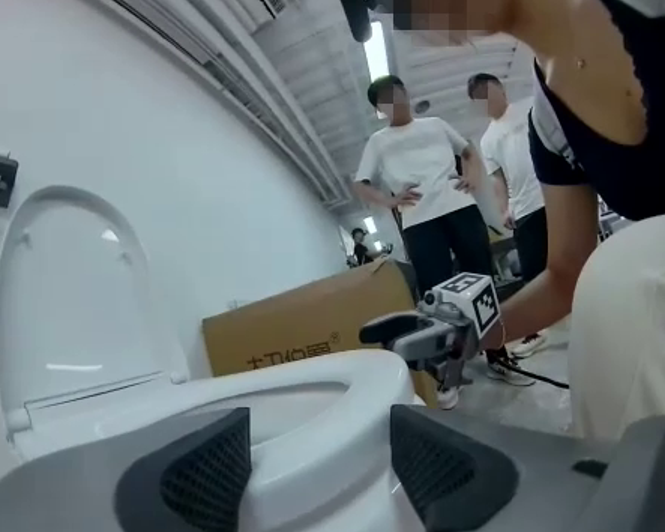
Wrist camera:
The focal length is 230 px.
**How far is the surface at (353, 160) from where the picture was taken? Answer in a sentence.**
I'd say 3.64 m.

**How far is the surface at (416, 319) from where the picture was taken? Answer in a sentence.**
I'd say 0.31 m.

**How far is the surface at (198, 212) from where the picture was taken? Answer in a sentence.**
I'd say 1.27 m.

